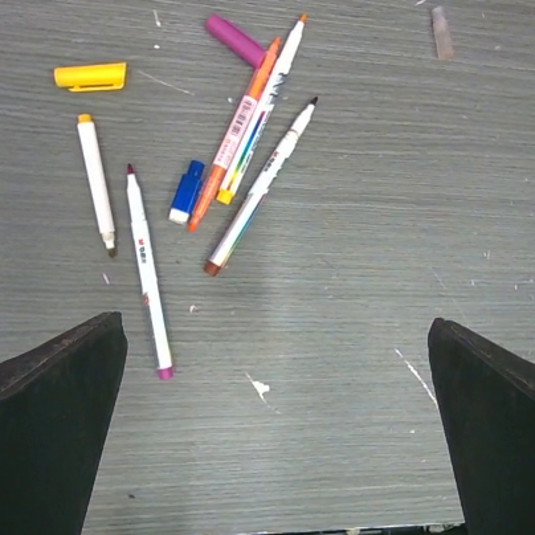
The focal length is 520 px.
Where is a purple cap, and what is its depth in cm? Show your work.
Position in the image: (244, 45)
Edge pixels: (209, 18), (262, 60)
Span in pixels = sqrt((262 - 209)**2 + (60 - 18)**2) = 68 px
Physical span ~ 4.2 cm
Depth = focal length * physical span / span in pixels = 520 * 4.2 / 68 = 32.1 cm
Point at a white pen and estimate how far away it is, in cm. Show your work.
Position in the image: (134, 196)
Edge pixels: (128, 164), (166, 378)
Span in pixels = sqrt((166 - 128)**2 + (378 - 164)**2) = 217 px
Physical span ~ 13.5 cm
Depth = focal length * physical span / span in pixels = 520 * 13.5 / 217 = 32.4 cm
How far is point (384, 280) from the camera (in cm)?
35.6
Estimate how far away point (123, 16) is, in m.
0.321
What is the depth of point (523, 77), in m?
0.372
